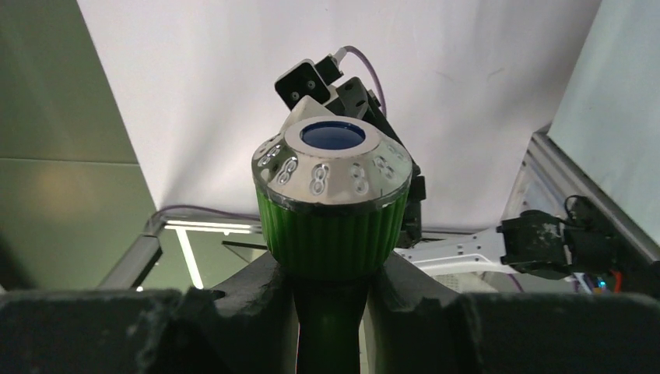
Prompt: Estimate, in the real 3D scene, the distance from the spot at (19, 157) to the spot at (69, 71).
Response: 42.9cm

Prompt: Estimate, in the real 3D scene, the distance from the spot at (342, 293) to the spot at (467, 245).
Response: 47.6cm

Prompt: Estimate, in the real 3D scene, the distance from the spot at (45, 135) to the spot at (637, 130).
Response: 149.2cm

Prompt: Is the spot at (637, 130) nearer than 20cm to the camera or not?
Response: No

